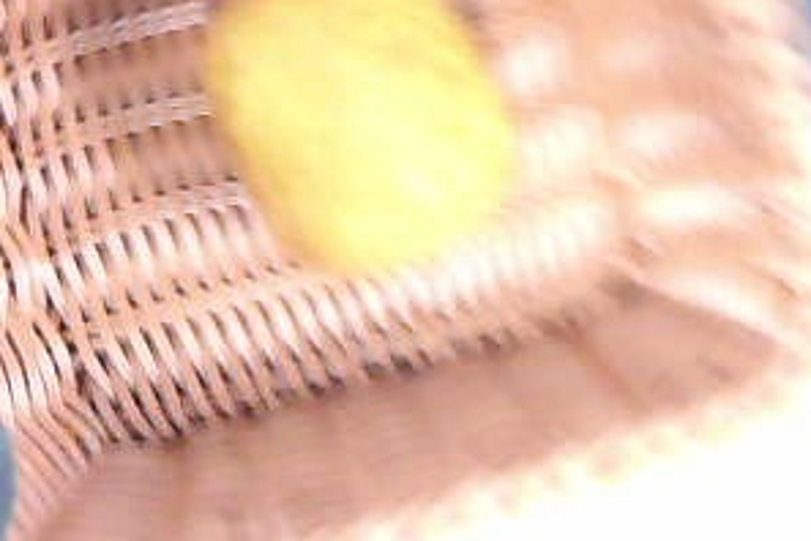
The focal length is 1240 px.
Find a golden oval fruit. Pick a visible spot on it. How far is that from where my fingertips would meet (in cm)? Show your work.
Where the fingertips would meet: at (486, 446), depth ~ 12.3 cm
Golden oval fruit: at (361, 107), depth ~ 23.7 cm
Forward = object depth - fingertip depth = 23.7 - 12.3 = 11.4 cm
Right of the fingertips ~ -2.3 cm
Down from the fingertips ~ -3.7 cm
Distance = sqrt(forward**2 + right**2 + down**2) = sqrt(11.4**2 + (-2.3)**2 + (-3.7)**2) = 12.2 cm
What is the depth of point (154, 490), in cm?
25.9
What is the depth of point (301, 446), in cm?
26.4
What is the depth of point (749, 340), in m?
0.246
